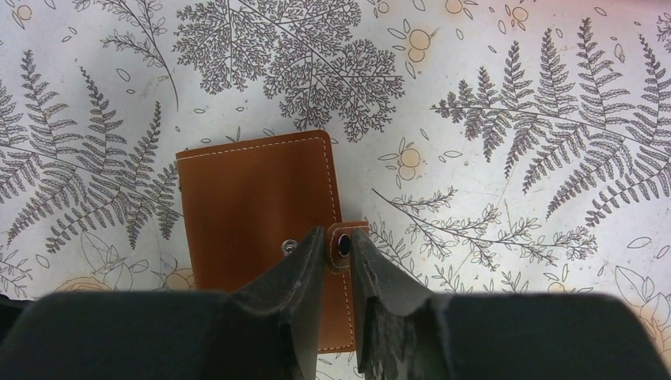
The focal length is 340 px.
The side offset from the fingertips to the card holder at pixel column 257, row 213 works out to 3.7 cm to the left.
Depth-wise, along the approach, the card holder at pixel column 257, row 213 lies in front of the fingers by 1.4 cm.
